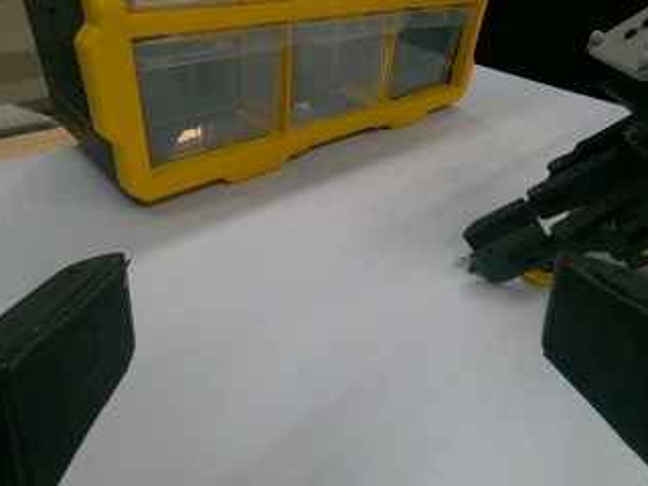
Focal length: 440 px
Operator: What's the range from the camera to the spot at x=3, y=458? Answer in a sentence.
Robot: The z-distance from the camera to the spot at x=3, y=458 is 5.2 cm.
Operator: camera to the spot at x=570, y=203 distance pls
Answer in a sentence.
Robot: Relative to the camera, the spot at x=570, y=203 sits at a depth of 25.7 cm.
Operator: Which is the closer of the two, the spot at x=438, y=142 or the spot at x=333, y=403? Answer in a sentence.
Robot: Of the spot at x=438, y=142 and the spot at x=333, y=403, the lower depth value goes to the spot at x=333, y=403.
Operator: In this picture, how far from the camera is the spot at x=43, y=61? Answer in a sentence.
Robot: Along the camera's viewing axis, the spot at x=43, y=61 is 31.5 cm out.
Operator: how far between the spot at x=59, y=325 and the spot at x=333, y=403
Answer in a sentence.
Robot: The distance of the spot at x=59, y=325 from the spot at x=333, y=403 is about 14.8 cm.
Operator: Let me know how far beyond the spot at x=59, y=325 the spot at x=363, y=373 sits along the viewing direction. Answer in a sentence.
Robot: The spot at x=363, y=373 is more remote from the camera than the spot at x=59, y=325 by 14.4 cm.
